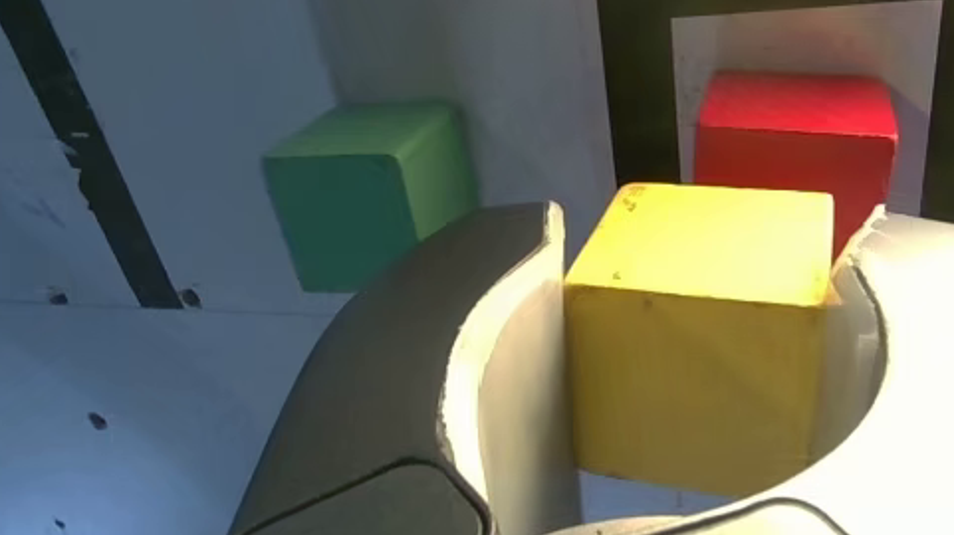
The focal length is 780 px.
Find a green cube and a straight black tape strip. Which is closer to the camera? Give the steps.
Green cube: pixel (365, 189), depth ≈ 18.8 cm
Straight black tape strip: pixel (46, 88), depth ≈ 24.8 cm
Comparison: 18.8 < 24.8
Closer to the camera: green cube
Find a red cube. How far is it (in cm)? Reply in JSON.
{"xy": [796, 151], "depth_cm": 15.6}
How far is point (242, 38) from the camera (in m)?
0.220
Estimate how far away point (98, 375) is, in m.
0.320
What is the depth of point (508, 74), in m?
0.206
